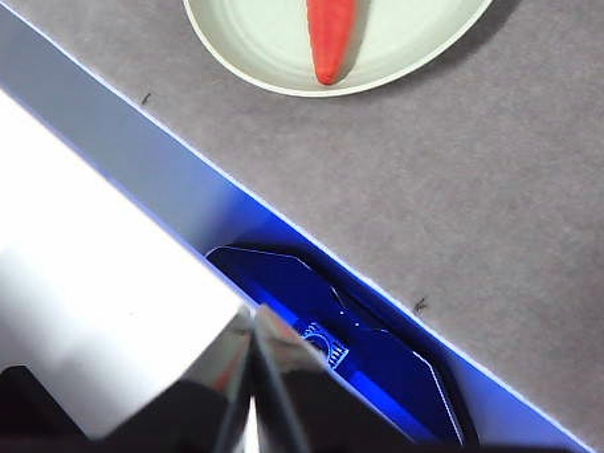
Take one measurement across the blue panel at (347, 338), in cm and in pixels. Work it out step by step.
Actual size ~ 47.6 cm
Edges: (233, 247), (464, 433)
Size in pixels = sqrt((464 - 233)**2 + (433 - 247)**2) = 297 px
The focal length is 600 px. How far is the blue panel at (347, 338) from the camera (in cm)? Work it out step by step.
Distance from the camera = focal length * actual size / size in pixels = 600 * 47.6 / 297 = 96.2 cm
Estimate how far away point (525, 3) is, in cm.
32.9
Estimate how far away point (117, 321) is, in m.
0.377
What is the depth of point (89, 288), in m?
0.387
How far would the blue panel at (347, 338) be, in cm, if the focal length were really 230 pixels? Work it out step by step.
Distance from the camera = focal length * actual size / size in pixels = 230 * 47.6 / 297 = 36.9 cm
